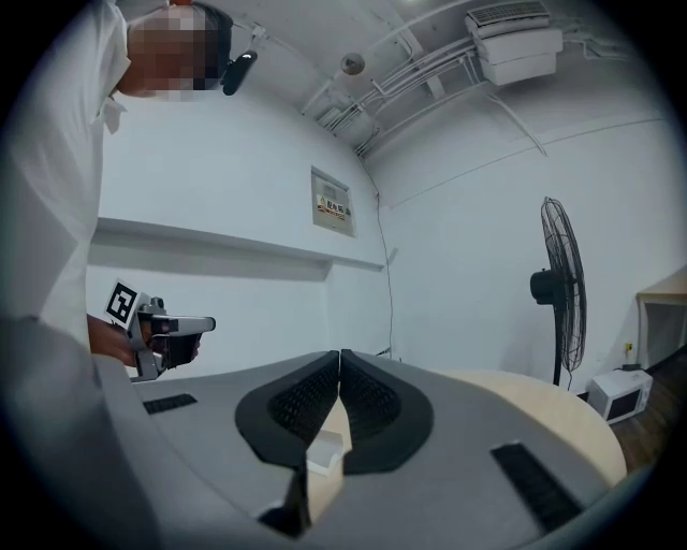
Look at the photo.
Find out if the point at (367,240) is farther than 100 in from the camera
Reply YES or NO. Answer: NO.
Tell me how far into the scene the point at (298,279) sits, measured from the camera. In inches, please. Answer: 41.9 in.
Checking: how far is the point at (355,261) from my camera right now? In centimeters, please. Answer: 131.8 cm.
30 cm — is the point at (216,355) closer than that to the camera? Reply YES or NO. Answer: NO.
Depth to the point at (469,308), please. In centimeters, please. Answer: 112.9 cm.
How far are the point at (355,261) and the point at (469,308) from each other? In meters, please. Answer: 1.025 m.
